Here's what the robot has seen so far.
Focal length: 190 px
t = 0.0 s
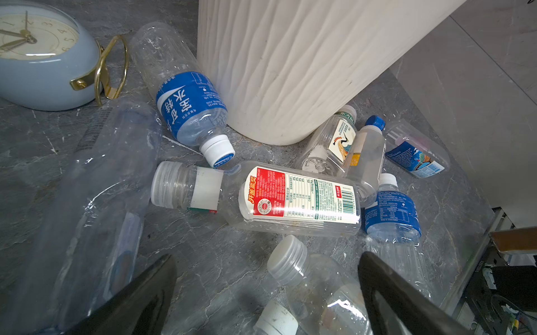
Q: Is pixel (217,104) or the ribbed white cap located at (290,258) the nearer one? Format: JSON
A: {"answer": "ribbed white cap located at (290,258)"}
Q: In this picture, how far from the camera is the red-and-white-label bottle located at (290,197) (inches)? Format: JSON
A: {"answer_in": 7}
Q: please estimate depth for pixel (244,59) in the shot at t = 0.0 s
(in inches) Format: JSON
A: {"answer_in": 7}
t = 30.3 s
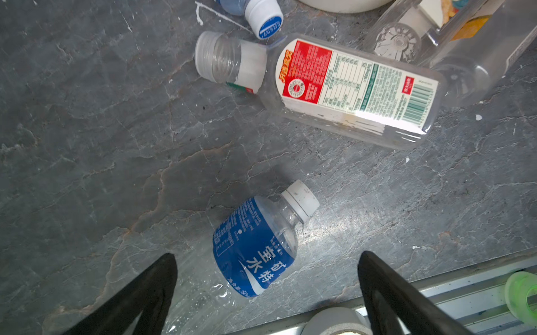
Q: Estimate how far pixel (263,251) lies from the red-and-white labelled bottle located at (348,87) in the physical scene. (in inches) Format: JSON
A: {"answer_in": 5}
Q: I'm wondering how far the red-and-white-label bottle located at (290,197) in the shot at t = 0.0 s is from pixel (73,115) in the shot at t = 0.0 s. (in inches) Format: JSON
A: {"answer_in": 9}
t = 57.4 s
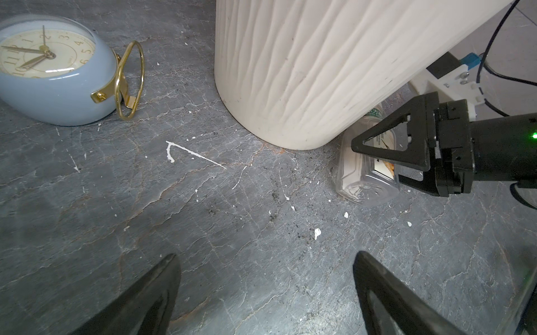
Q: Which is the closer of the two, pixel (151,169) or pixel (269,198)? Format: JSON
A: {"answer": "pixel (151,169)"}
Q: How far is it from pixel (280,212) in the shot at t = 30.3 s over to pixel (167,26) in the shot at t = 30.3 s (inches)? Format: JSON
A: {"answer_in": 9}
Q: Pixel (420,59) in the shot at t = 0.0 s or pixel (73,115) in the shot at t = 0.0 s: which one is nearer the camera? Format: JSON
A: {"answer": "pixel (73,115) in the shot at t = 0.0 s"}
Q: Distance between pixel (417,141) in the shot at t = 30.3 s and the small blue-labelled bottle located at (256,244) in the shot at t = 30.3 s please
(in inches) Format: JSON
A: {"answer_in": 6}
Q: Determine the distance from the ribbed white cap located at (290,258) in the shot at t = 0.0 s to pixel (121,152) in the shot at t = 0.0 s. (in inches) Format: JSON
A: {"answer_in": 6}
